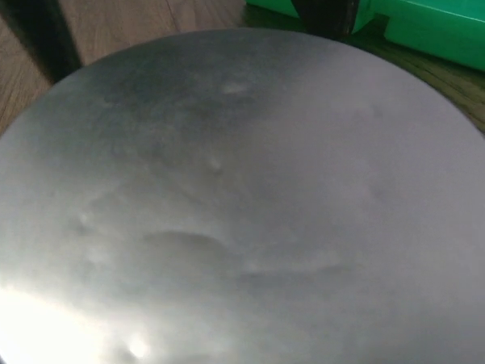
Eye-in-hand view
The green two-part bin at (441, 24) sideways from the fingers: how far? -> Right by 4.6 in.
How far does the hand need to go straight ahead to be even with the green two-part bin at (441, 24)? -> 4.9 in.
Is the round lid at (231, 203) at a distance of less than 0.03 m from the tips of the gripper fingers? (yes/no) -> No.
